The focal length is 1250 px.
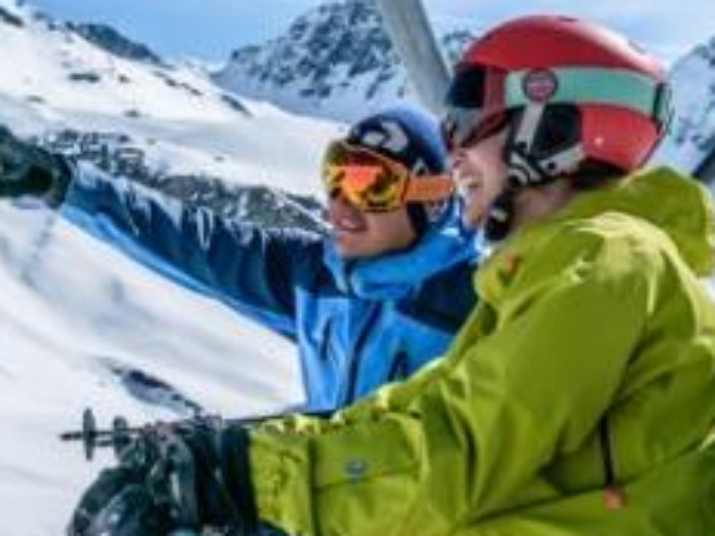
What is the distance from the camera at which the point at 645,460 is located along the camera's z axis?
2145 mm

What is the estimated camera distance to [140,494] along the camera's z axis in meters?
2.19

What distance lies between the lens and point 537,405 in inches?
76.4

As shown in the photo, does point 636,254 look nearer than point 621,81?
Yes

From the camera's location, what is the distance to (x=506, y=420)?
6.36 ft

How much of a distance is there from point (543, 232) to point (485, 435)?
41cm

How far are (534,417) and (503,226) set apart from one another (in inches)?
34.2

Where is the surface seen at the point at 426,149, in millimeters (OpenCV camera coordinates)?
(228, -399, 4345)

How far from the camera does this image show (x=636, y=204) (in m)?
2.44

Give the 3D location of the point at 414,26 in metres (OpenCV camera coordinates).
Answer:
(0.15, -0.67, 3.55)

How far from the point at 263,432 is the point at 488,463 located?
1.21 feet

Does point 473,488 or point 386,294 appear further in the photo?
point 386,294

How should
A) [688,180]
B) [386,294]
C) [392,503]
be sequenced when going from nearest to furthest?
[392,503] < [688,180] < [386,294]

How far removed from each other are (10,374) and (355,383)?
178 feet

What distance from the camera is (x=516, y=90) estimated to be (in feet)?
8.87

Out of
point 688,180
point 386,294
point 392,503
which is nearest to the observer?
point 392,503

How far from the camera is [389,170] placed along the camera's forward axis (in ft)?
13.9

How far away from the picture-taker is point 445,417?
1990 mm

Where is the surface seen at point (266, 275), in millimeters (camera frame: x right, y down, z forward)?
(-378, 35, 5138)

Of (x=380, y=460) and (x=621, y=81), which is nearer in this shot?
(x=380, y=460)

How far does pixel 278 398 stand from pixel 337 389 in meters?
68.9

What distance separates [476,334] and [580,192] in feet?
1.72

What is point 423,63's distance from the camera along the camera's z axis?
3702 millimetres
